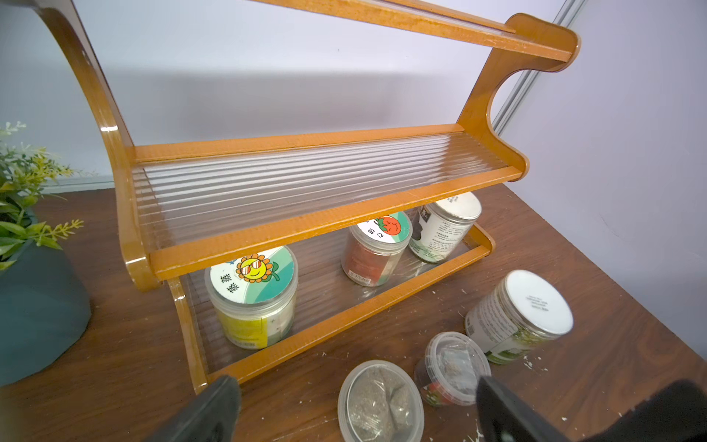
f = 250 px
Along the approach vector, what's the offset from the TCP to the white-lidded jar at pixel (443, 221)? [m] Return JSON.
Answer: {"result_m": 0.273}
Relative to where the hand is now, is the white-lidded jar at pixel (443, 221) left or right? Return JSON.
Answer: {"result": "right"}
